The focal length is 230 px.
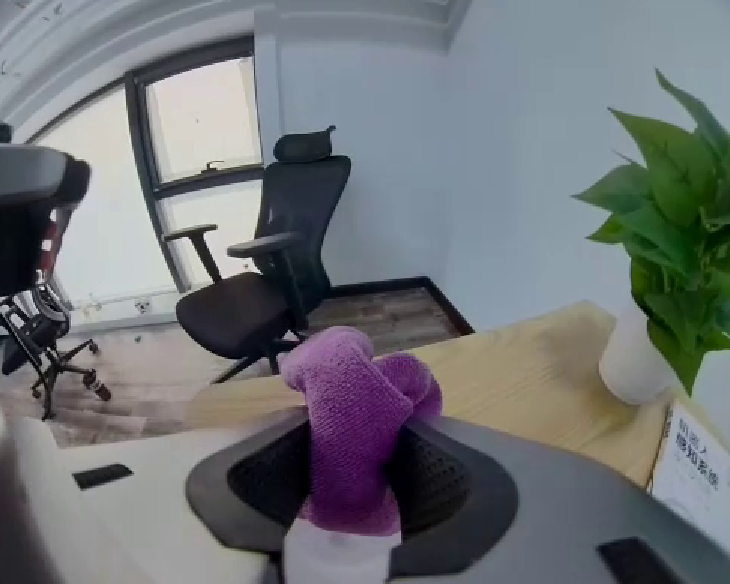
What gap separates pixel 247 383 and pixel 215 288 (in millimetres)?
899

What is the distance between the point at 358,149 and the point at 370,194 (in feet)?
0.907

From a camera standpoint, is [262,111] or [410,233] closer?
[262,111]

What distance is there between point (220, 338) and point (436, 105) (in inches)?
63.45

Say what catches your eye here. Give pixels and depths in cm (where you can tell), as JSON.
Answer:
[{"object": "white plate", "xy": [340, 568]}, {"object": "purple cloth", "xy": [350, 403], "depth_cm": 7.7}]

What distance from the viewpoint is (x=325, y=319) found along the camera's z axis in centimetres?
148.9

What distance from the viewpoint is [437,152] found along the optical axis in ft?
4.122

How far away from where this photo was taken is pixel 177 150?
1148 mm

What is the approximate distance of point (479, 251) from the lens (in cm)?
109.9

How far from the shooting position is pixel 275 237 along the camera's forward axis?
0.615 metres

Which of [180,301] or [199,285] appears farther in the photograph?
[199,285]

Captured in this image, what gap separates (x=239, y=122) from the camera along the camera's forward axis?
117.9cm

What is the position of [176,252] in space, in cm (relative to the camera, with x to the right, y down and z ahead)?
(-149.6, -32.4, 147.3)

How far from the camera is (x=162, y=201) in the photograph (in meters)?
1.268

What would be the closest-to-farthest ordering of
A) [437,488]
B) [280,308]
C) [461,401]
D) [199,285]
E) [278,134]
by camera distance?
[437,488], [461,401], [280,308], [278,134], [199,285]

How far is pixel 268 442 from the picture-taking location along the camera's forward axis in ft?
0.202

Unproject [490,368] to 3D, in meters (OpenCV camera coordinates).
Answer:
(0.133, 0.080, 0.215)

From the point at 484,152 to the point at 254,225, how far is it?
1.511 m
